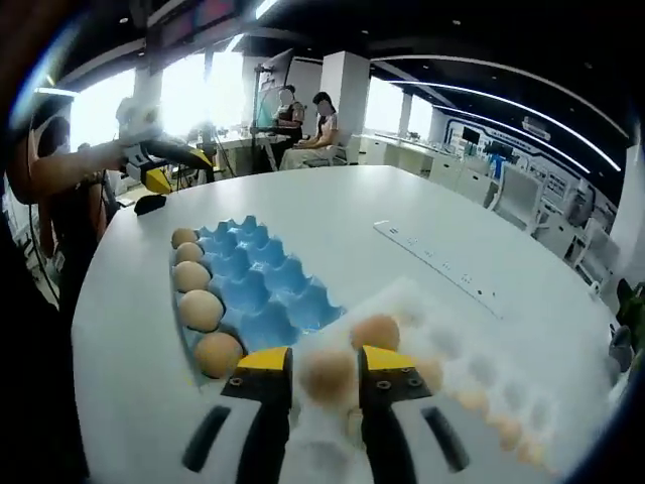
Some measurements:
| the spot at 407,158 depth beyond the blue tray seen at 264,292 | 2954 mm |
| the power strip seen at 434,264 distance to camera | 320 mm |
| depth reading for the blurred brown egg seen at 327,376 | 131 mm |
| foreground pick, the spot at 482,329 vs the spot at 367,212 | The spot at 482,329 |
| the spot at 346,210 camera range | 459 mm |
| the spot at 339,322 camera depth | 178 mm |
| which nearer the spot at 347,137 vs the spot at 472,205 | The spot at 472,205 |
